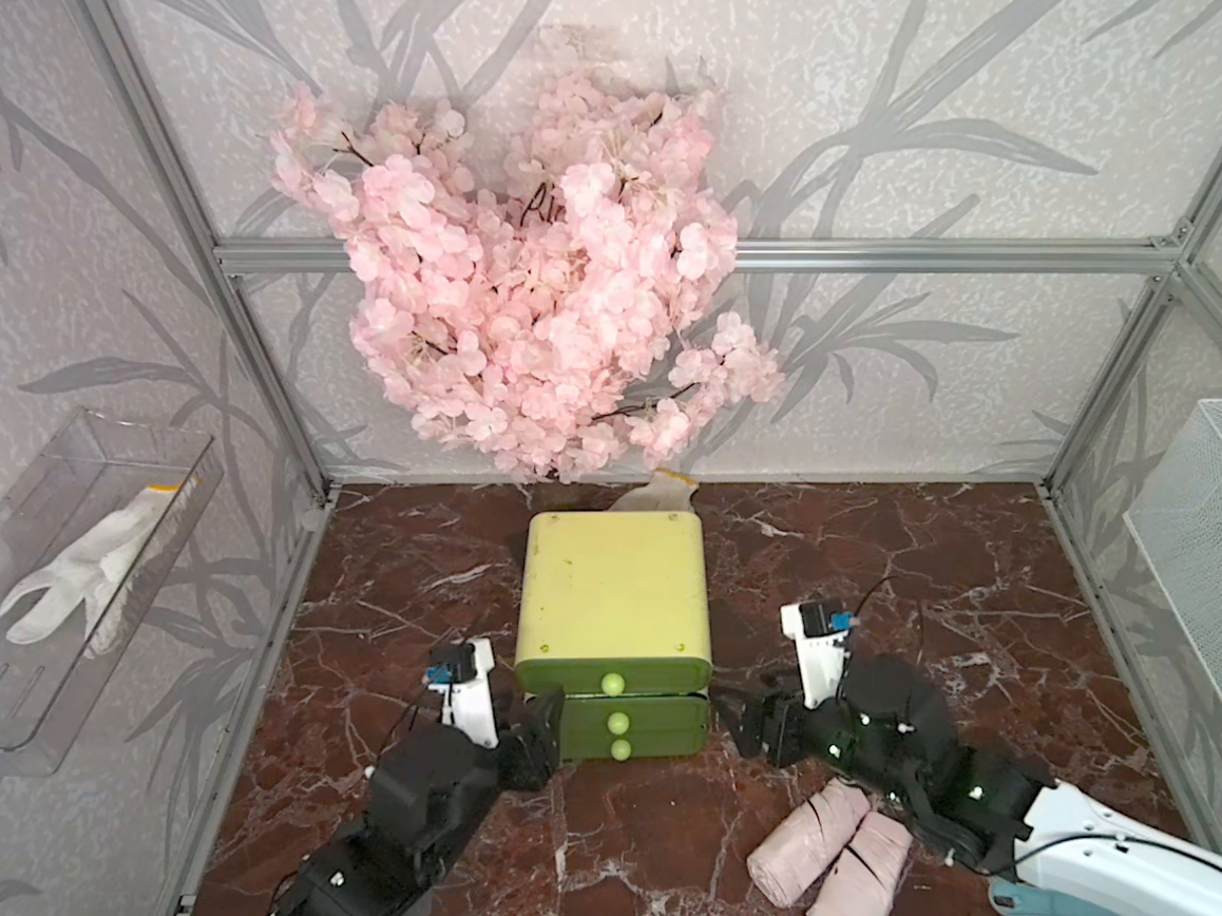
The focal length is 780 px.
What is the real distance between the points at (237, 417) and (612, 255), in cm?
66.7
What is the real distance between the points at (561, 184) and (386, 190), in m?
0.135
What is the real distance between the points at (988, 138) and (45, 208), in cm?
97.5
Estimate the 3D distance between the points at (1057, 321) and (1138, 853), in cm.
80.8
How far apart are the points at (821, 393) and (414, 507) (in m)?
0.646
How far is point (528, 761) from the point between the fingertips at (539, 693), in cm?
11.0
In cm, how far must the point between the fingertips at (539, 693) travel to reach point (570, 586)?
12.3
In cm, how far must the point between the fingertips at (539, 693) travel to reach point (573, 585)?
12.5
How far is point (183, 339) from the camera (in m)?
0.939
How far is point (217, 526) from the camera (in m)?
1.012
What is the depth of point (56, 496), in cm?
73.4
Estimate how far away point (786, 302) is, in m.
1.036
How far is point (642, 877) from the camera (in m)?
0.851
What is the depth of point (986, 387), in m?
1.153
